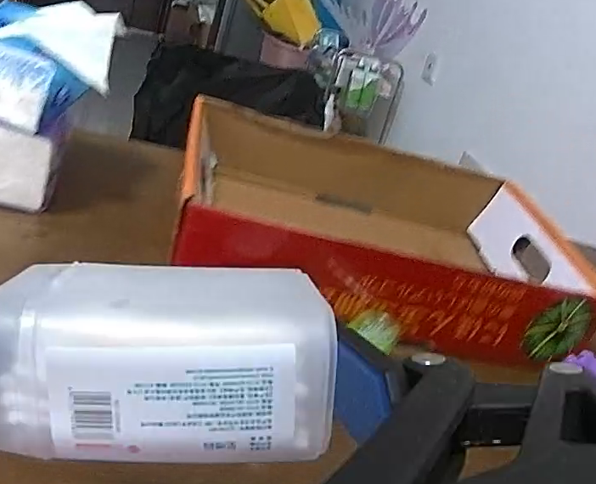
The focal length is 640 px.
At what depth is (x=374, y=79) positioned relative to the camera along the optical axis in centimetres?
200.7

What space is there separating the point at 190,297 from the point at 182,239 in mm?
253

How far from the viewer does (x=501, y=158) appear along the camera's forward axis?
153.3 centimetres

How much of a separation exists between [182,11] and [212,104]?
406.7 cm

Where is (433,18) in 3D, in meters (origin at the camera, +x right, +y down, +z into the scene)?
(0.477, -0.724, 2.006)

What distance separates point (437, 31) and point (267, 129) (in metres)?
1.559

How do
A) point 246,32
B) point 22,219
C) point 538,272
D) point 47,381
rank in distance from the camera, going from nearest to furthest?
1. point 47,381
2. point 22,219
3. point 538,272
4. point 246,32

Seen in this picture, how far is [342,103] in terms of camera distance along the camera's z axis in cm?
207.8

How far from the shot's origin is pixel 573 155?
1255 mm

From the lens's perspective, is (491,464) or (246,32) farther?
(246,32)

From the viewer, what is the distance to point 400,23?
2256 mm

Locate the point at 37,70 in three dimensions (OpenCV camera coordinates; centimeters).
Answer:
(-17.2, -11.4, 38.8)

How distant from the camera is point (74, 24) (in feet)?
1.477

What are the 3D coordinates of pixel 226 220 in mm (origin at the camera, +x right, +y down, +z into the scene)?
(-43, -13, 377)

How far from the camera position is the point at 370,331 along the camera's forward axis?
39.0 centimetres

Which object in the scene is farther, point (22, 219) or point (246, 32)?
point (246, 32)

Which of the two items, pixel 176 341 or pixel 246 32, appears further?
pixel 246 32

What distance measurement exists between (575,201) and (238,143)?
900 mm

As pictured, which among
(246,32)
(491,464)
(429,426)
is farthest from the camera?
(246,32)

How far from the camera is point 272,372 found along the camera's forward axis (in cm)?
12.6

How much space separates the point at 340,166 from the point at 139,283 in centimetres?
49.5

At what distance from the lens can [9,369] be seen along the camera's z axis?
11.6cm

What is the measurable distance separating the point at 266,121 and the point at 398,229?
17.0cm
